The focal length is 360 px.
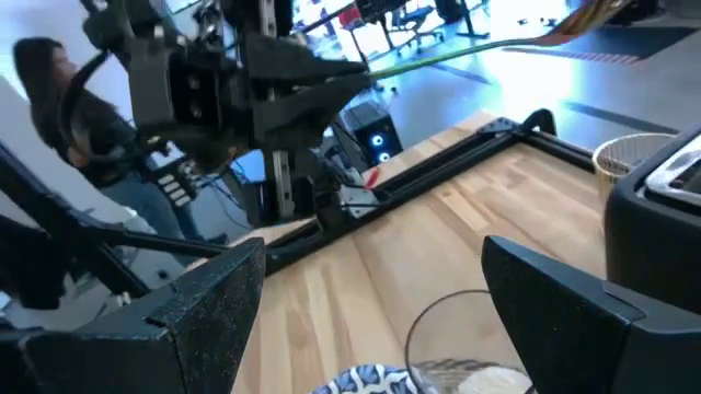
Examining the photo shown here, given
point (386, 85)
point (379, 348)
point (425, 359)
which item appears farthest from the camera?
point (386, 85)

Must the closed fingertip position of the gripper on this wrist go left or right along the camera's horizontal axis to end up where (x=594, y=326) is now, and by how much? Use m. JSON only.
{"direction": "right", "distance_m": 0.035}

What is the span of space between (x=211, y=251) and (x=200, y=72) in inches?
17.51

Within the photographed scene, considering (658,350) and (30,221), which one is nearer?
(658,350)

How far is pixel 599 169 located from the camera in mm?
371

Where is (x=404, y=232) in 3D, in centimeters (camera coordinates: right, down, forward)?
(9.4, 6.4, 59.4)

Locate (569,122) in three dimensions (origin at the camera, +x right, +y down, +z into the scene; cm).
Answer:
(135.7, -44.2, 216.6)

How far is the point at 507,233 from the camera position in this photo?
19.37 inches

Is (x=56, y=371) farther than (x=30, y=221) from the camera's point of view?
No

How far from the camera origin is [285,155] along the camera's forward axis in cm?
25.6

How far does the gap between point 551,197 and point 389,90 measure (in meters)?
3.819

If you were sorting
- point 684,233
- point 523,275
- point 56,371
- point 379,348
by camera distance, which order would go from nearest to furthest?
point 56,371 < point 523,275 < point 684,233 < point 379,348

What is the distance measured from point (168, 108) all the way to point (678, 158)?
328 millimetres

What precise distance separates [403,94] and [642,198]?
12.832 feet

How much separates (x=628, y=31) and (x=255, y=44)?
375.9 centimetres

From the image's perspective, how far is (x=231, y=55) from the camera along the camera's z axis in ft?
0.803

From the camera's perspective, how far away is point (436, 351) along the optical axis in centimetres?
27.7

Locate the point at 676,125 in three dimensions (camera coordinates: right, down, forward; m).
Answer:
(1.628, -0.340, 1.743)

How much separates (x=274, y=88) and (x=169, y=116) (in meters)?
0.069

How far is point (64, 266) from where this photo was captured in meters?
0.570

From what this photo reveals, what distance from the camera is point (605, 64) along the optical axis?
101.85 inches

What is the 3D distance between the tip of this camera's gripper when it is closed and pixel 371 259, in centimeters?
47.3

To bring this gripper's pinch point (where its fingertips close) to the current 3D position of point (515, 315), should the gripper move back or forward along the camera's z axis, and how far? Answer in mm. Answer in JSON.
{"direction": "back", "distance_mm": 20}

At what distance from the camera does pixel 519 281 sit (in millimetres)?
87

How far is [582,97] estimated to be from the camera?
2332mm

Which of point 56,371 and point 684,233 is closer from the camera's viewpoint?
point 56,371

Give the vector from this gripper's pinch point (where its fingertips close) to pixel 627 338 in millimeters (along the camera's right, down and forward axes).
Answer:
(36, 6, -51)
